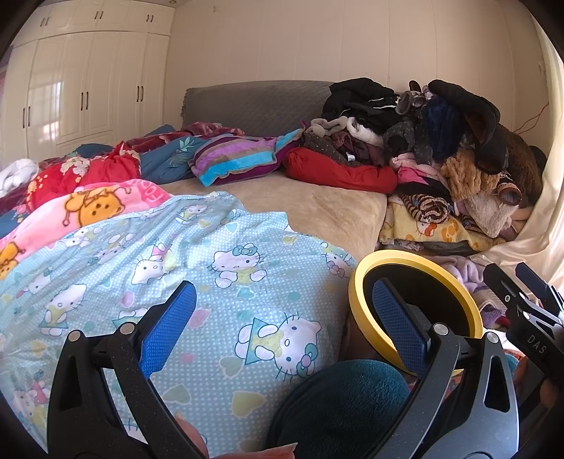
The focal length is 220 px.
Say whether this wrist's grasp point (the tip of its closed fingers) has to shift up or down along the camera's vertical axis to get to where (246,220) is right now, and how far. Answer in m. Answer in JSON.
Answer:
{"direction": "up", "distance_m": 0.045}

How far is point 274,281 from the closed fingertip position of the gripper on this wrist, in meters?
0.23

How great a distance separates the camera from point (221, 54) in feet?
5.76

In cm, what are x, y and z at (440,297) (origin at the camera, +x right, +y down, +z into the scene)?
(32.7, 15.0, 34.2)

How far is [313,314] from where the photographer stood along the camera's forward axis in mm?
303

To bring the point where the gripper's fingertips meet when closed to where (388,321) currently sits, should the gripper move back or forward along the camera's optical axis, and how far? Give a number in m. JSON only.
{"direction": "back", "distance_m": 0.042}

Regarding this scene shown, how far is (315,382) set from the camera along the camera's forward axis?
176 mm

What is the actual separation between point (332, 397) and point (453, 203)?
3.097ft

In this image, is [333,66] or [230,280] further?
[333,66]

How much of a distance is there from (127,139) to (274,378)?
304.0 cm

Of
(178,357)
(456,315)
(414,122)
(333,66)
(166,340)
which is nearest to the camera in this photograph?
(166,340)

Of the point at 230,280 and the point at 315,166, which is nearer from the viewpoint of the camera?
the point at 230,280

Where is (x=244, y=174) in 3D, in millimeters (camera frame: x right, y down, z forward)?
(-152, -203, 860)

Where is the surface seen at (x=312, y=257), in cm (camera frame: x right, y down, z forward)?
(5.7, 6.2, 40.7)

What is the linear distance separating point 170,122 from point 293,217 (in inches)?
110.09

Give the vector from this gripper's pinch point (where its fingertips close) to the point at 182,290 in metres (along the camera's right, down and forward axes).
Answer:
(-0.048, -0.003, -0.036)

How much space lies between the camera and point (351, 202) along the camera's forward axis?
74.4 centimetres

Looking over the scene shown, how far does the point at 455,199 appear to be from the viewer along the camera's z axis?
0.68m

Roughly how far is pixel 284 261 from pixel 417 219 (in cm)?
68.8

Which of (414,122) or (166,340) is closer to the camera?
(166,340)

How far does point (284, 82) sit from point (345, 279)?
1.74 meters

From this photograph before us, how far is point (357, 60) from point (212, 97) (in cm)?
137.3

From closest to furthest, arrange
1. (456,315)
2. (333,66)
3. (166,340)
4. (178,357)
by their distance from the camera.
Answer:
1. (166,340)
2. (178,357)
3. (456,315)
4. (333,66)

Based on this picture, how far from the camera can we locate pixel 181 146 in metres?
0.90

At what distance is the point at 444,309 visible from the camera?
324mm

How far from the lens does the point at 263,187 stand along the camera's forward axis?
827 mm

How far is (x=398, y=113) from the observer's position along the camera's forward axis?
852 millimetres
